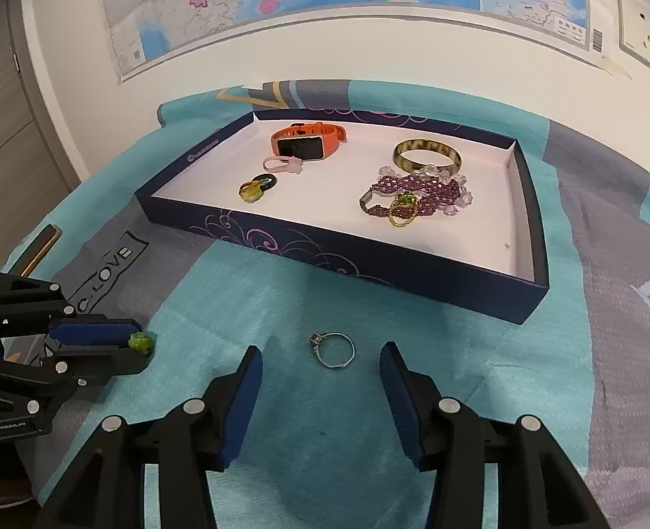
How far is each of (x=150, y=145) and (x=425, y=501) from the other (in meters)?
0.556

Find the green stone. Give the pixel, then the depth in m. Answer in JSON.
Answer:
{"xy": [140, 341], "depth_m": 0.133}

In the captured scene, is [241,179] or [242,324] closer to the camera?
[242,324]

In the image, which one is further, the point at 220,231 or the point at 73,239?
the point at 73,239

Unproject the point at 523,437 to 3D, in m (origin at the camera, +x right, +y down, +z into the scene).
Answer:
(0.054, 0.046, 0.053)

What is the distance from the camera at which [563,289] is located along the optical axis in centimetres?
13.3

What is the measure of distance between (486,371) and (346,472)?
77 mm

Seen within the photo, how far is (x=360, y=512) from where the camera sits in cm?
7.9

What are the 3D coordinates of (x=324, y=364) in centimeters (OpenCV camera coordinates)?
(0.0, 4.6, 12.5)

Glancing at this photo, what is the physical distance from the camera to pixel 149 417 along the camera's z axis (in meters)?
0.111

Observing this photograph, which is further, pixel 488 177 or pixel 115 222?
pixel 115 222

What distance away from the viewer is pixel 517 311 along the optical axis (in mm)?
118

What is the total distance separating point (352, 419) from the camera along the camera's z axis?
10.7 cm

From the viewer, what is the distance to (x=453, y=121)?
0.288m

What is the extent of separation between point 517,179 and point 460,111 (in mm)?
138

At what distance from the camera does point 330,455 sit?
9.7cm

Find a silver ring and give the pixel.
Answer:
(332, 351)

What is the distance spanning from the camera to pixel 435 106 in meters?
0.289

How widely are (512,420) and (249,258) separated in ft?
0.564
